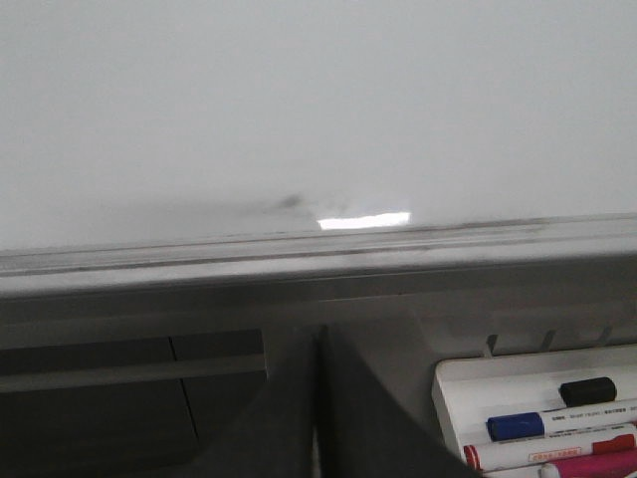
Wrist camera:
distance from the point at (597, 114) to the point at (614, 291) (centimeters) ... 9
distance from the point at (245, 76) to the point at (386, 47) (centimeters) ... 6
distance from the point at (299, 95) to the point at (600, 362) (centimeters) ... 29
